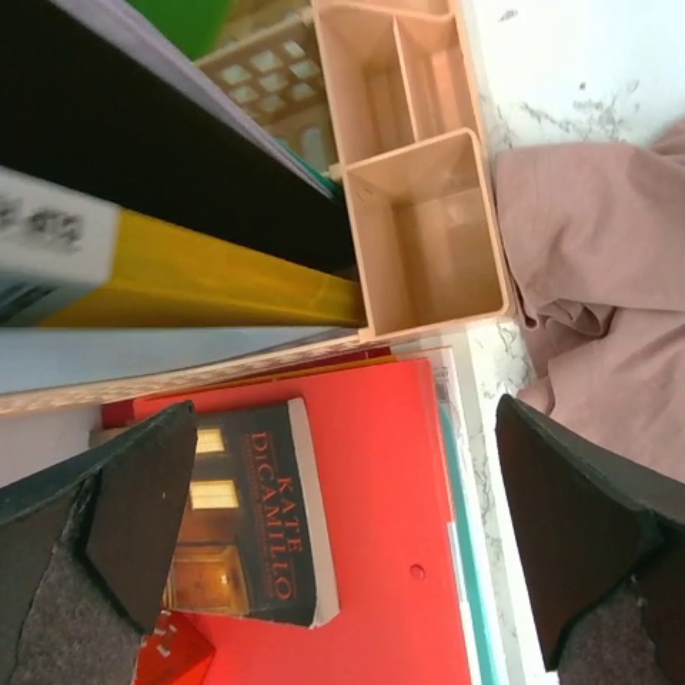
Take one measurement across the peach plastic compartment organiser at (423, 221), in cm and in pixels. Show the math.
Real size ≈ 6.6 cm
Edges: (341, 171), (484, 150)
Apparent size = sqrt((484 - 341)^2 + (171 - 150)^2) = 145 px
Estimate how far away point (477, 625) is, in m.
0.290
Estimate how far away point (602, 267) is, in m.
0.273
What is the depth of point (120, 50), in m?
0.144
